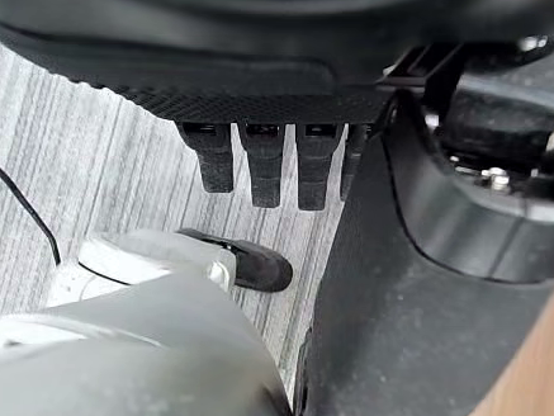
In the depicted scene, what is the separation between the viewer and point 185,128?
132 millimetres

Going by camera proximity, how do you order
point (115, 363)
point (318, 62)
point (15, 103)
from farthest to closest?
point (15, 103) > point (115, 363) > point (318, 62)

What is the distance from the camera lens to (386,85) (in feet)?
0.244

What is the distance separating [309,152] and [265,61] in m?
0.084

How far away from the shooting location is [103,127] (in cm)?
55.0

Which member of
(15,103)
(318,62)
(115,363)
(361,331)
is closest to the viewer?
(318,62)

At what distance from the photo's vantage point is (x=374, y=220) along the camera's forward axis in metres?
0.078

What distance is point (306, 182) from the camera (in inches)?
7.00

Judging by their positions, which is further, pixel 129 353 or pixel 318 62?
pixel 129 353

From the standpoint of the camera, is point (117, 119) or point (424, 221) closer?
point (424, 221)

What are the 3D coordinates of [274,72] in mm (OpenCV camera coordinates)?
(0, -23, 64)

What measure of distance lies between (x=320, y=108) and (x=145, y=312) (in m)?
0.113

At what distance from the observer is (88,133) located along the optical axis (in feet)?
1.785

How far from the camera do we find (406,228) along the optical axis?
69mm

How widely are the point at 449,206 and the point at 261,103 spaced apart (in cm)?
4.8

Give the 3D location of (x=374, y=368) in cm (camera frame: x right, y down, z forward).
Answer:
(2.3, 3.7, 9.0)

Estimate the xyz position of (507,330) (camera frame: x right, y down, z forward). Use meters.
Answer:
(0.045, 0.024, 0.073)

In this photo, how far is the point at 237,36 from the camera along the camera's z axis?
0.185ft

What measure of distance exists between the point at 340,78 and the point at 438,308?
0.048 m

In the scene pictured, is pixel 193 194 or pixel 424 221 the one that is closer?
pixel 424 221

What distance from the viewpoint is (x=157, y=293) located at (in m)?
0.192

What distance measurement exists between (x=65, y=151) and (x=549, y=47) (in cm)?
58.8
